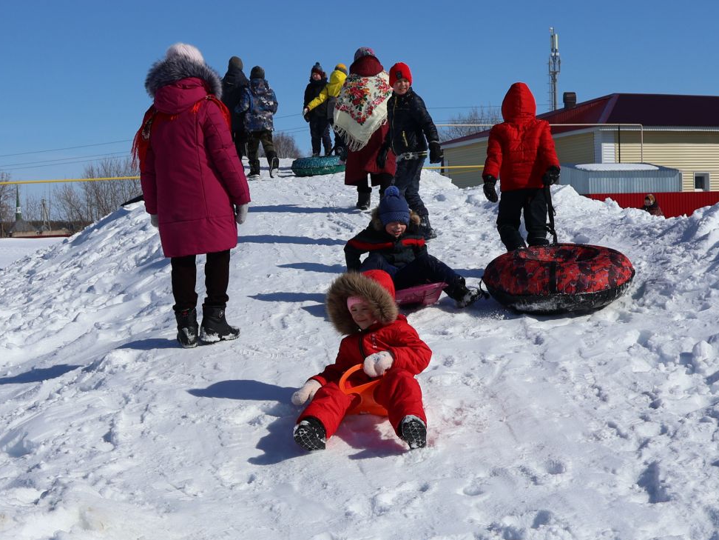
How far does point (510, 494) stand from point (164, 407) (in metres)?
2.13

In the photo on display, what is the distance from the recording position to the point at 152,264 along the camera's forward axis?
32.1ft

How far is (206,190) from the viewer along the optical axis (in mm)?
6096

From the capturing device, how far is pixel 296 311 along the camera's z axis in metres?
6.99

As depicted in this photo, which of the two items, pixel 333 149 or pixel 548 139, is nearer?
pixel 548 139

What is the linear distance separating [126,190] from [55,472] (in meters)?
33.4

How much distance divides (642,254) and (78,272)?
650 centimetres

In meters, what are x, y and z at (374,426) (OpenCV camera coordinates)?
(0.08, 0.79, 4.80)

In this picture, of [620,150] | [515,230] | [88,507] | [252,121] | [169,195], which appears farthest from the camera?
[620,150]

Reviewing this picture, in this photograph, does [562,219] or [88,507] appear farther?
[562,219]

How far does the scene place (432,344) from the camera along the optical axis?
19.5 feet

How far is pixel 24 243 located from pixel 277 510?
2748cm

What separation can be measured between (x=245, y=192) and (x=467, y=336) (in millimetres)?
1673

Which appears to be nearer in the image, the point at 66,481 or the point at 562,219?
the point at 66,481

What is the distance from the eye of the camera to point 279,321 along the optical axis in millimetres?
6770

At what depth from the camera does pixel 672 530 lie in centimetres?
353

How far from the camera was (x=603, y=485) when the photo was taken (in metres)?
3.98

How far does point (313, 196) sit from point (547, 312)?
23.7 ft

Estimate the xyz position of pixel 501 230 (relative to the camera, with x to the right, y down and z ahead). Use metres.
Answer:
(1.13, -0.30, 7.60)

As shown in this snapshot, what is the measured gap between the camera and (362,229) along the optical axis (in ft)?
34.4

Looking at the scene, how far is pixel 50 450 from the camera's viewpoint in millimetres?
4798

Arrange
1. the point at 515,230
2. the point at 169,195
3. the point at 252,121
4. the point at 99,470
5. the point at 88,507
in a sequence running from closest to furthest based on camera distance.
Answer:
the point at 88,507, the point at 99,470, the point at 169,195, the point at 515,230, the point at 252,121

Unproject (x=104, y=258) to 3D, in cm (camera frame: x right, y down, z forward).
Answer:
(-292, -11, 1121)
